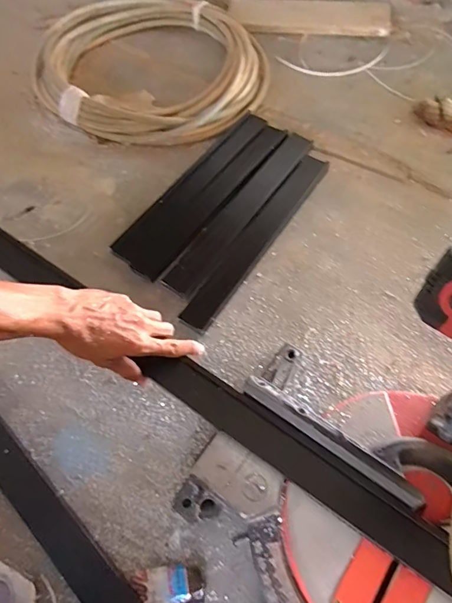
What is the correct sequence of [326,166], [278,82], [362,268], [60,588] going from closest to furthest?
[60,588], [362,268], [326,166], [278,82]

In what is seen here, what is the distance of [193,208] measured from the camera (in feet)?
2.375

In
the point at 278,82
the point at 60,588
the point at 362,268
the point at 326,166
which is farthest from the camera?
the point at 278,82

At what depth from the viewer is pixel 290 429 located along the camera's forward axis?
0.483 meters

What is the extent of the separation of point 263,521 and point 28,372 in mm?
372

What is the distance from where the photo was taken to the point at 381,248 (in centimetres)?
70.1

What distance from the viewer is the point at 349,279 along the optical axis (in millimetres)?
680

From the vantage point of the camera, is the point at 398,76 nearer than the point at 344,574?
No

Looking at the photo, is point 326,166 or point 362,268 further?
point 326,166

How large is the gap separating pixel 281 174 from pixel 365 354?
33.8cm

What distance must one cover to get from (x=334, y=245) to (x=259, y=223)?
0.412 feet

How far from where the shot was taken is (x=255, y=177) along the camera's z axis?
750 millimetres

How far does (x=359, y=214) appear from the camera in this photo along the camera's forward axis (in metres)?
0.730

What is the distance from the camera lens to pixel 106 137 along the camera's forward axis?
2.664 ft

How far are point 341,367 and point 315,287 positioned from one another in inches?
5.24

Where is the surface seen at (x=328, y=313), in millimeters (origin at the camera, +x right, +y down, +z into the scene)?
(151, 18, 652)

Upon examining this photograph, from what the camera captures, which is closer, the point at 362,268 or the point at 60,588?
the point at 60,588

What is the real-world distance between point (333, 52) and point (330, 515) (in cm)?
88.3

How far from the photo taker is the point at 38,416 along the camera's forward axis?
584mm

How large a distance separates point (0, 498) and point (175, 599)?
0.248 m

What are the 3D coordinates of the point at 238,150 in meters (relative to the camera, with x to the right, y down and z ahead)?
(0.023, -0.270, 0.785)

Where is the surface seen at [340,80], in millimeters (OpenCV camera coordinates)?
(223, -429, 855)

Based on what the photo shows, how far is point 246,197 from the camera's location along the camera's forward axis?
28.84 inches
